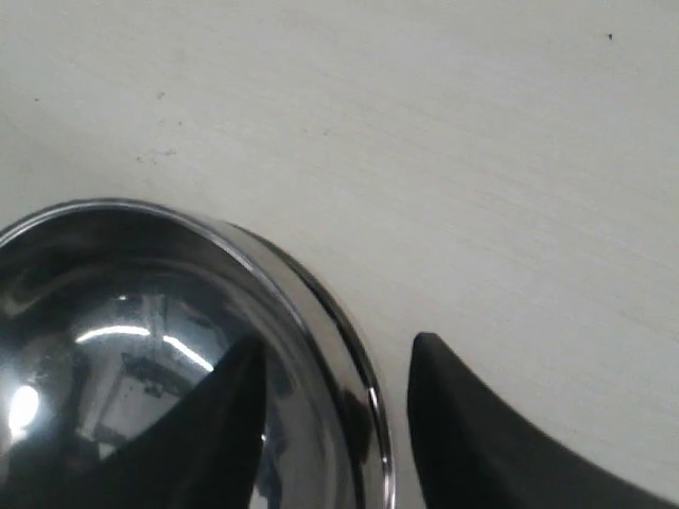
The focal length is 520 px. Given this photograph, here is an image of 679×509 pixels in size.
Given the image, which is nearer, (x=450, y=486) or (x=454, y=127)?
(x=450, y=486)

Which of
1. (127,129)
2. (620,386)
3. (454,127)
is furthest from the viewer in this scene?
(127,129)

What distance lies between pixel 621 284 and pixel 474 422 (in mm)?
131

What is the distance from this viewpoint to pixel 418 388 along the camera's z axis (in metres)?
0.104

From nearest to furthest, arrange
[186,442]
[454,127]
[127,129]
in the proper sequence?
1. [186,442]
2. [454,127]
3. [127,129]

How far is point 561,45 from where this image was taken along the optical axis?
205 millimetres

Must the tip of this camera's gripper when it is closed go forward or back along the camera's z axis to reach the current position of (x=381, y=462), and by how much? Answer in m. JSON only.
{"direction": "forward", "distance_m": 0.066}

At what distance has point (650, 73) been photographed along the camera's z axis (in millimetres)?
196

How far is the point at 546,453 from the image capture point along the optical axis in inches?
2.85

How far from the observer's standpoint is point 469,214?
20.1cm

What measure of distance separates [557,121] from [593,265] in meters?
0.056

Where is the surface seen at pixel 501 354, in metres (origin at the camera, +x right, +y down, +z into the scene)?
(0.059, 0.044, 0.189)

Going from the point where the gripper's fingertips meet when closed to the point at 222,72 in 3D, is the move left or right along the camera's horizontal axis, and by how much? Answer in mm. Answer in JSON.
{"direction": "left", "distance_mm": 51}

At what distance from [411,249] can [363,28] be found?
98mm

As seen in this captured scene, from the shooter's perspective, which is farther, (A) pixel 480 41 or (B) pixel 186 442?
(A) pixel 480 41

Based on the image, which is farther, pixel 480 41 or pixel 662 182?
pixel 480 41

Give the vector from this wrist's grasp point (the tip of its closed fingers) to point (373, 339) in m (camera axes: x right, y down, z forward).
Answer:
(0.014, 0.009, 0.079)

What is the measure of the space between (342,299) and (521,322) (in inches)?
2.63

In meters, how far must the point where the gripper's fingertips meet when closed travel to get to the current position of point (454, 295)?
0.089

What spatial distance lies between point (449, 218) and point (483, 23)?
81mm

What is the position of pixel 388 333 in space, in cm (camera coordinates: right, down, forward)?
(1.9, 3.8, 19.9)

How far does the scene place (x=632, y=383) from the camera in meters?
0.179

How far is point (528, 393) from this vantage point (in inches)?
7.29

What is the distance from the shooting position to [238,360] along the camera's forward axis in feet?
0.331

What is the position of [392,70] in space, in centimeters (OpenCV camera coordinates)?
(2.2, -6.8, 21.8)

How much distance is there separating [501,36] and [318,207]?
100 millimetres

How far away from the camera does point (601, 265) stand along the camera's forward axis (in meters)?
0.188
